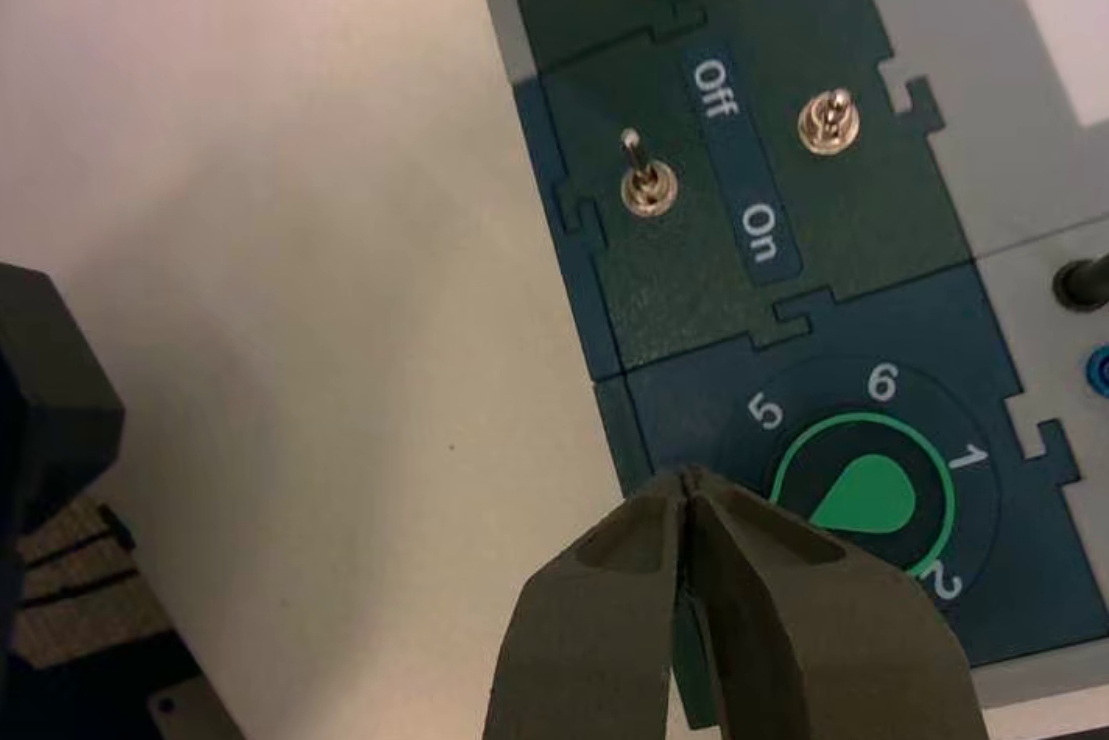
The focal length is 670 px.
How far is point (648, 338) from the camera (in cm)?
18.9
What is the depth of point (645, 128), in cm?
19.7
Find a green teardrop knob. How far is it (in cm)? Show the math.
Position in the image: (865, 496)
Endpoints: (837, 480), (904, 525)
Size in pixels = √((904 - 837)² + (525 - 480)²) = 81 px
True size ≈ 1.8 cm
Depth = focal length × true size / size in pixels = 670 × 1.8 / 81 = 14.9 cm
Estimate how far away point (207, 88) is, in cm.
34.2
